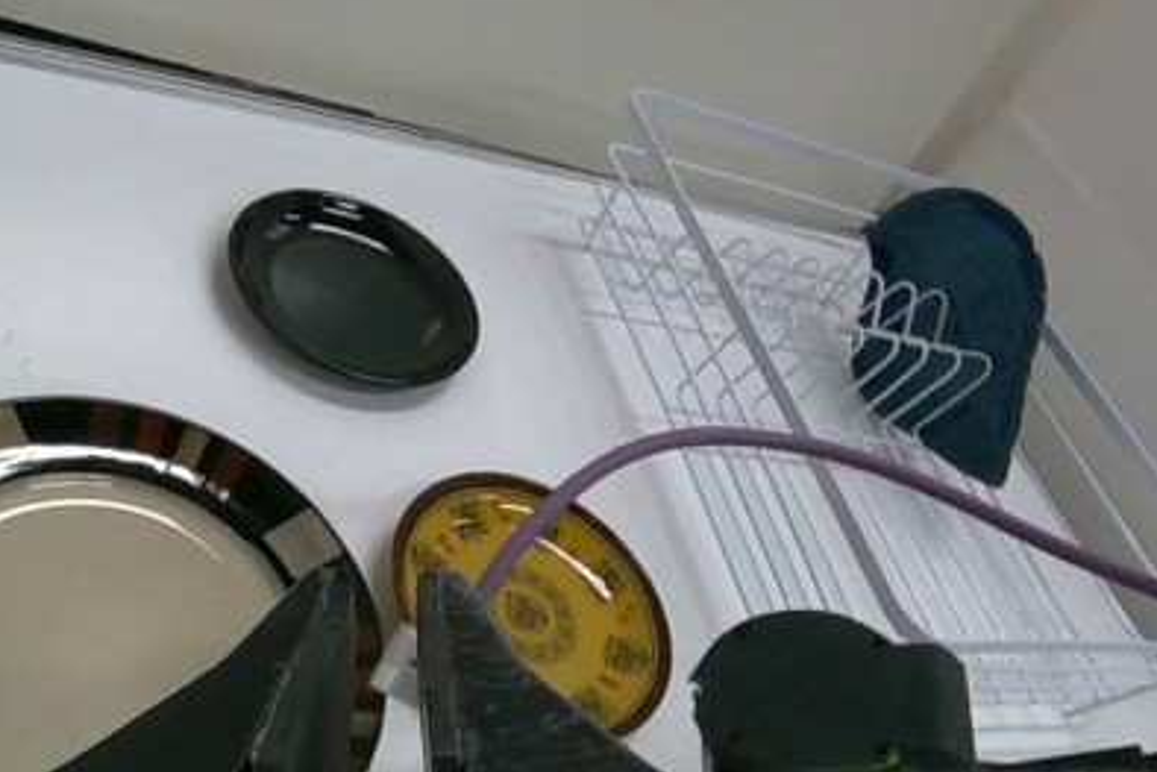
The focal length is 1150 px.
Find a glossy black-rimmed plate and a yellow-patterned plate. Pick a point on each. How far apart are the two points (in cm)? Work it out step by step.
Glossy black-rimmed plate: pixel (342, 277), depth ≈ 65.5 cm
Yellow-patterned plate: pixel (577, 609), depth ≈ 57.6 cm
Offset in the image plane ≈ 21.7 cm
Depth offset = 65.5 - 57.6 = 7.9 cm
Straight-line distance = √(offset in the image plane² + depth offset²) = √(21.7² + 7.9²) = 23.1 cm
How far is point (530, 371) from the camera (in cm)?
68.8
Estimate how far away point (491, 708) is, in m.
0.095
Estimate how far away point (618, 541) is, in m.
0.600
